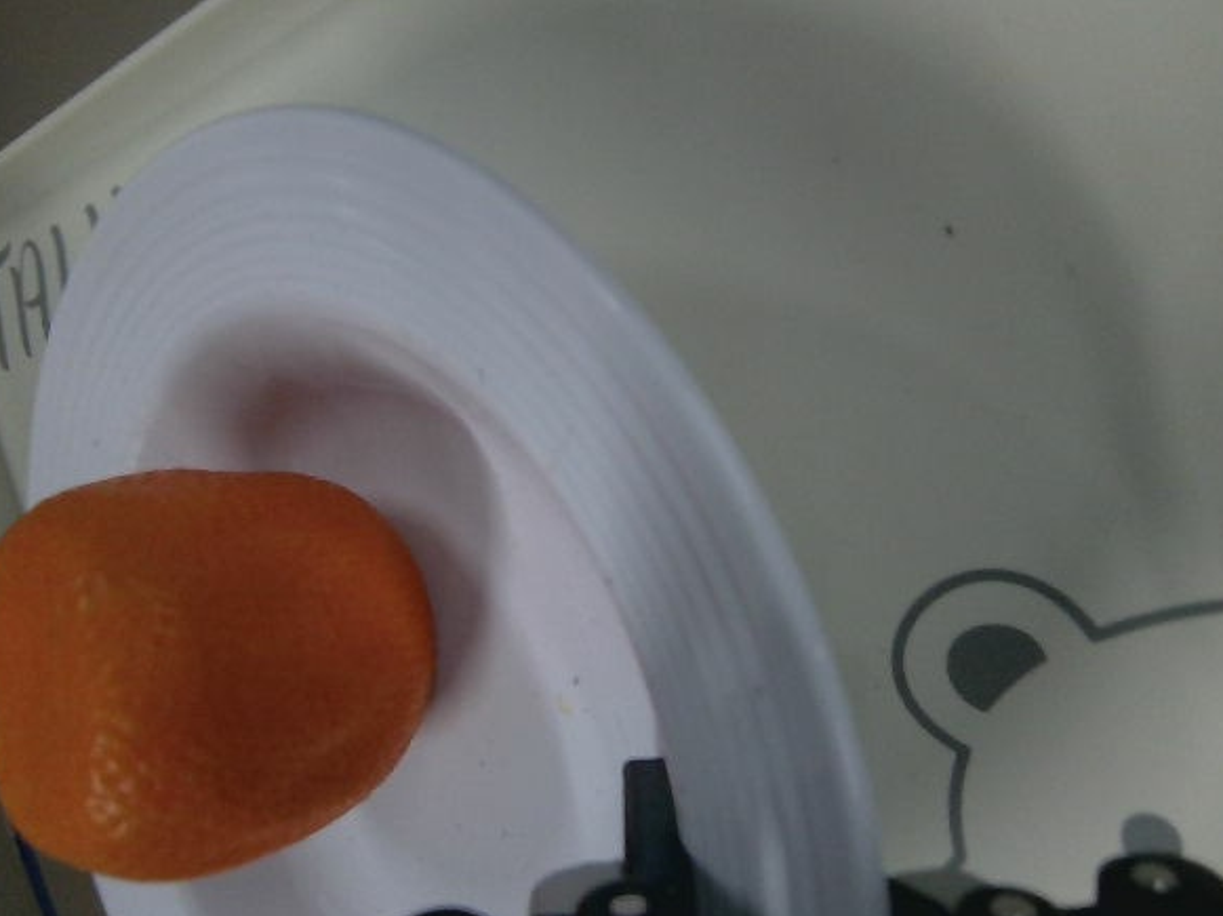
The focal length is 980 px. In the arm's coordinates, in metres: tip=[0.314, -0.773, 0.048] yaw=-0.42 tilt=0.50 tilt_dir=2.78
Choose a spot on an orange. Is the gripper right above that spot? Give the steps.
Orange: at (203, 647)
Where the gripper would land: (769, 735)
Offset right in the image ≈ -0.059 m
Offset up in the image ≈ 0.034 m
Image right, in the arm's axes = (cos(yaw), sin(yaw)) = (cos(-0.42), sin(-0.42)) = (0.913, -0.408)
Image up, in the arm's axes = (-sin(yaw), cos(yaw)) = (0.408, 0.913)
Move = offset right × image right + offset up × image up = -0.059 × (0.913, -0.408) + 0.034 × (0.408, 0.913) = (-0.040, 0.055) m
New position = tip + move = (0.314, -0.773) + (-0.040, 0.055) = (0.274, -0.718) m
Distance to move = √((-0.040)² + 0.055²) = 0.068 m
Lined up (within 0.02 m)? 0.068 ≥ 0.02, so no
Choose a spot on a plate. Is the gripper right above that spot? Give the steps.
Plate: at (314, 295)
Where the gripper would land: (769, 735)
Offset right in the image ≈ -0.047 m
Offset up in the image ≈ 0.086 m
Image right, in the arm's axes = (cos(yaw), sin(yaw)) = (cos(-0.42), sin(-0.42)) = (0.913, -0.408)
Image up, in the arm's axes = (-sin(yaw), cos(yaw)) = (0.408, 0.913)
Move = offset right × image right + offset up × image up = -0.047 × (0.913, -0.408) + 0.086 × (0.408, 0.913) = (-0.008, 0.098) m
New position = tip + move = (0.314, -0.773) + (-0.008, 0.098) = (0.306, -0.675) m
Distance to move = √((-0.008)² + 0.098²) = 0.098 m
Lined up (within 0.02 m)? 0.098 ≥ 0.02, so no
